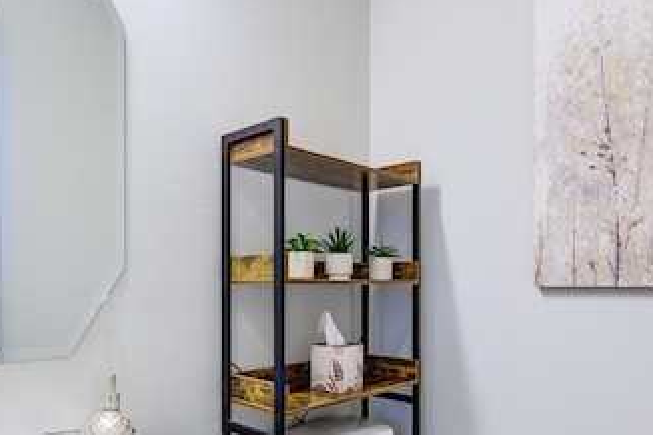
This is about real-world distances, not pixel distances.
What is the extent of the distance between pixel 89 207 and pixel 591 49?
4.39 feet

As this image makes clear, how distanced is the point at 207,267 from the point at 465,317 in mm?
822

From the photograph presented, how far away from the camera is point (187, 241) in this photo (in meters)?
1.36

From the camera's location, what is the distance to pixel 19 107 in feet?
3.69

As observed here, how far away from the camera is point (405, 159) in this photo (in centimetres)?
187

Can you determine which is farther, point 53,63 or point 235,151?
point 235,151

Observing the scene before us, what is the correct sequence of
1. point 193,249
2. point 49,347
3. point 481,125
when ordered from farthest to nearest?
point 481,125, point 193,249, point 49,347

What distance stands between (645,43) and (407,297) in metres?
0.95

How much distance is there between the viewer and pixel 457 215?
1.72 m

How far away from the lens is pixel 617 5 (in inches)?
57.8

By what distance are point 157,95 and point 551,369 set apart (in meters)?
1.29

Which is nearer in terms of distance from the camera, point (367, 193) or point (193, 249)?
point (193, 249)

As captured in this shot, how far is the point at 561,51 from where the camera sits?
1.54 metres

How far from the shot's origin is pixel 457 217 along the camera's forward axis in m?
1.72

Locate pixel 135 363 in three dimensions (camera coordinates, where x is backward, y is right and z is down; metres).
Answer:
(-1.22, -0.46, 0.36)

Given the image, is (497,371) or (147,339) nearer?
(147,339)

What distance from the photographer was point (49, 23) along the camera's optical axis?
1.20 metres

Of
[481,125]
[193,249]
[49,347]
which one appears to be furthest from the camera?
[481,125]

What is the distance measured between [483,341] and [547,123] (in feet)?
2.15

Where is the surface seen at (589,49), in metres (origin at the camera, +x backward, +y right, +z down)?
(-1.50, 0.69, -0.43)

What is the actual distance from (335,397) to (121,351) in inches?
21.9

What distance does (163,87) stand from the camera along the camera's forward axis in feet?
4.49

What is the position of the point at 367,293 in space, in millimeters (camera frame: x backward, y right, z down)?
(-1876, 143, 284)
